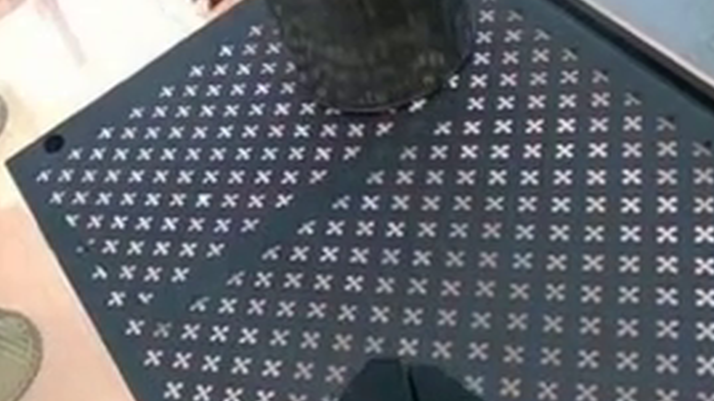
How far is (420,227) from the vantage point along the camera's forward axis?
306mm

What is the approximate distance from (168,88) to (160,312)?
0.114 m

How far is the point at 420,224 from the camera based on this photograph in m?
0.306

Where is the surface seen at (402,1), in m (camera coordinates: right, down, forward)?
(0.015, -0.067, 0.298)

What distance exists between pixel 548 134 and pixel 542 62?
35 mm

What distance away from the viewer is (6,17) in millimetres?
680

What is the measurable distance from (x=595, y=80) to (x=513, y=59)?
3.4 cm

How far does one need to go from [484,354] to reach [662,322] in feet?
0.179

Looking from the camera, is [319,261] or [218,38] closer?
[319,261]

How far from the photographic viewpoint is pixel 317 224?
0.317m

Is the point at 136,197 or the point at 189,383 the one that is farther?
the point at 136,197

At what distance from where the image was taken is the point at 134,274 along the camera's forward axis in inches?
12.75

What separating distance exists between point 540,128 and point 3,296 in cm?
35.4

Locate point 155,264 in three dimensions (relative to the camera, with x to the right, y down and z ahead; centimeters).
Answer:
(-7.7, 2.4, 32.5)

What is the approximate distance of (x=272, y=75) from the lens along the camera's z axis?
1.207 ft

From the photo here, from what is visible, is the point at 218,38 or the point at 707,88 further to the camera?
the point at 707,88

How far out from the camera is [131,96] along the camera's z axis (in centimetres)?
38.2

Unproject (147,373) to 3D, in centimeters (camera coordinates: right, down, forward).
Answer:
(-7.4, 6.1, 29.7)

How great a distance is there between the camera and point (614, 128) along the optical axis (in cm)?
30.7

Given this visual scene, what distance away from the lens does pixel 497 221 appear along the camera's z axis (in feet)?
0.980

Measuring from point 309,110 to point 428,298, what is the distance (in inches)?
4.11

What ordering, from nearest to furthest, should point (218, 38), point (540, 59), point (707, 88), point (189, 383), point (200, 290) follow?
point (189, 383), point (200, 290), point (540, 59), point (218, 38), point (707, 88)

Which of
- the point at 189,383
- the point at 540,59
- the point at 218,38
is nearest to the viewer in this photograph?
the point at 189,383
